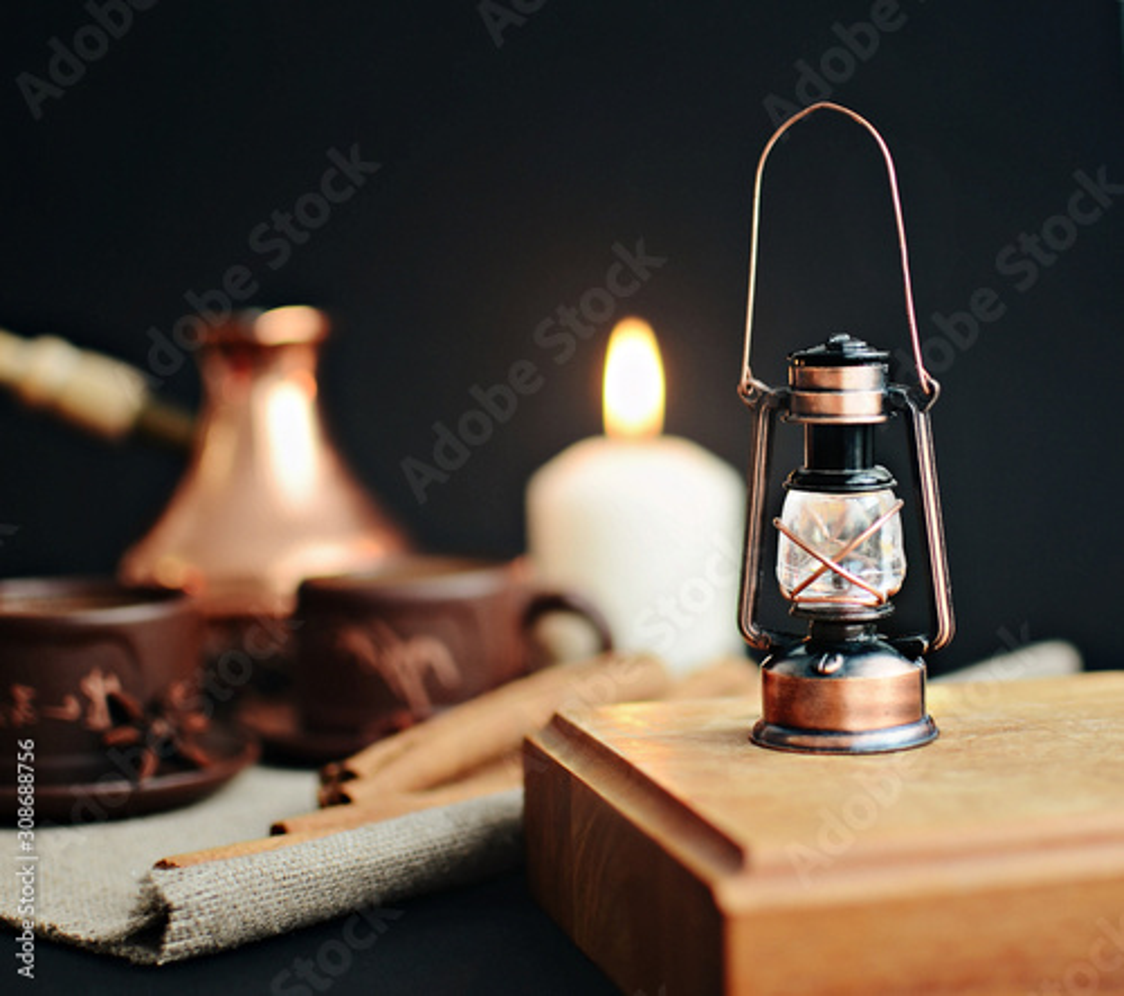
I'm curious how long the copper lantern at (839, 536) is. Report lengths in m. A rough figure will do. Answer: 0.13 metres
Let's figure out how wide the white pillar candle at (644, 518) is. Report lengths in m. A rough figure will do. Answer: 0.06 metres
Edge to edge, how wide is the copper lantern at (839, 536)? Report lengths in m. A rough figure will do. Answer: 0.04 metres
